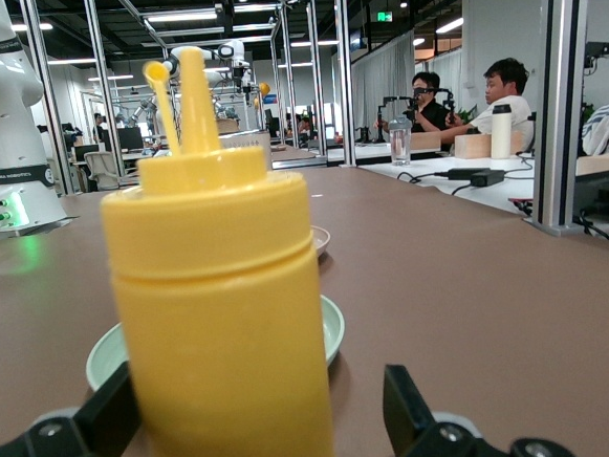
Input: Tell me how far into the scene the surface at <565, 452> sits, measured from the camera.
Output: 9.8 cm or so.
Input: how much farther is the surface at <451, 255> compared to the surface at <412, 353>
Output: Just about 21.9 cm.
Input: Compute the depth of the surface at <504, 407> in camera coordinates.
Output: Estimated at 25.5 cm.
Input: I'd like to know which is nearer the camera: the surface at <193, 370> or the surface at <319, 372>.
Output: The surface at <193, 370>, by the look of it.
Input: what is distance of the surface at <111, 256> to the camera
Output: 10.3 cm from the camera.
